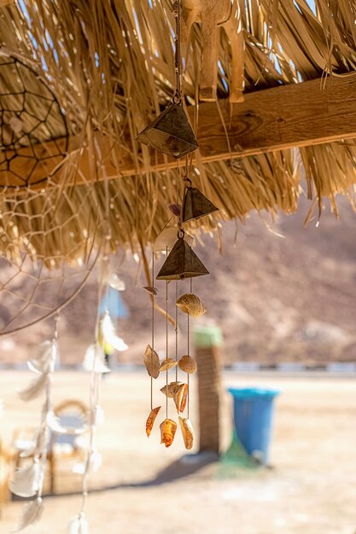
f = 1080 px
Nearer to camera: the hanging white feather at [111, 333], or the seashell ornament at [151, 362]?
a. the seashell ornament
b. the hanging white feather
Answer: a
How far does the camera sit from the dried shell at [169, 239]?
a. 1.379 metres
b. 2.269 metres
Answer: a
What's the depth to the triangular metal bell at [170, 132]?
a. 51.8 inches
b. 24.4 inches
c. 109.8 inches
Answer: a
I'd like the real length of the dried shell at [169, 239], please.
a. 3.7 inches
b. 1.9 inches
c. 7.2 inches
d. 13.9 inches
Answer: b
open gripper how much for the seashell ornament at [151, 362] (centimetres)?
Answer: 1.9 centimetres.
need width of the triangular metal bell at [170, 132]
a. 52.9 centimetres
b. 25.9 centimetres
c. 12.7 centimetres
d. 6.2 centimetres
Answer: d
